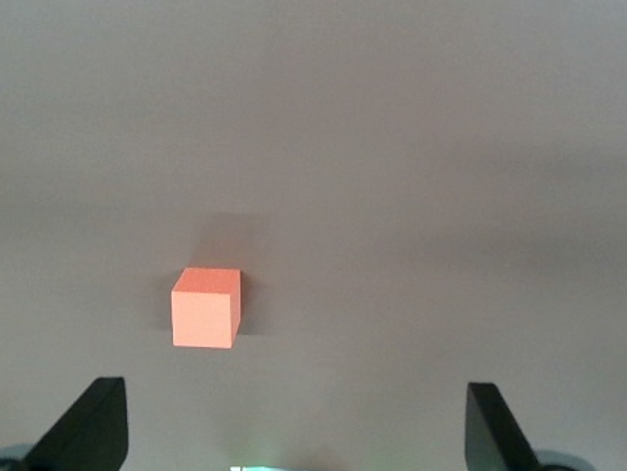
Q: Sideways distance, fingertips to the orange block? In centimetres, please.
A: 12.1 cm left.
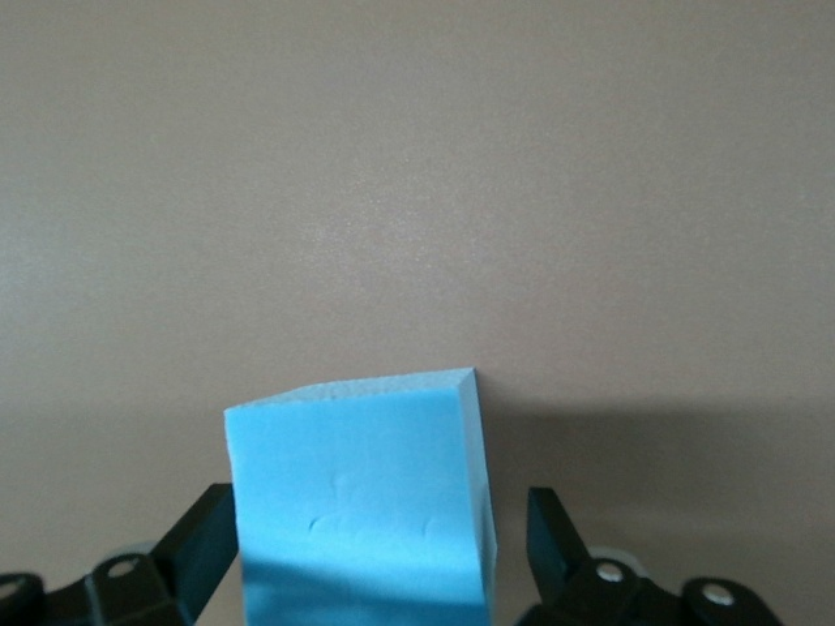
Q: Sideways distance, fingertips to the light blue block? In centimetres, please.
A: 0.3 cm left.
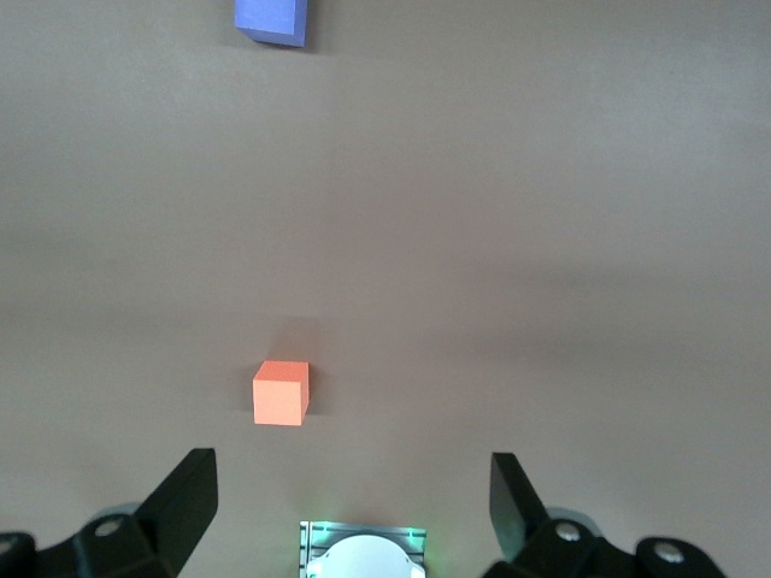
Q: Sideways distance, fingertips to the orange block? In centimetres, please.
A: 12.2 cm left.
